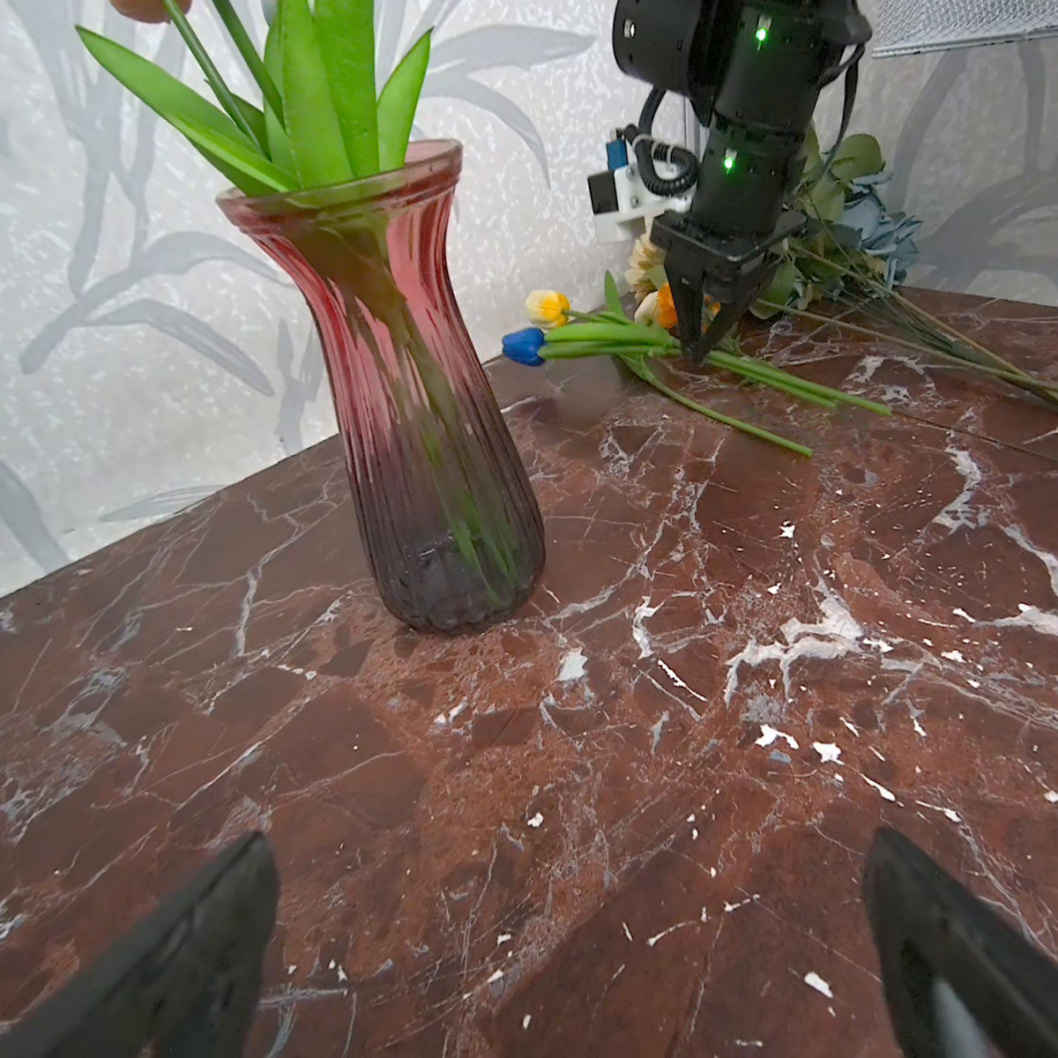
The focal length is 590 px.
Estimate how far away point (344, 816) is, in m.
0.27
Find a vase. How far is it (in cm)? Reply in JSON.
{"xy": [445, 501], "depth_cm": 29.9}
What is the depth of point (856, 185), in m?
0.58
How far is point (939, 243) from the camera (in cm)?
64.1
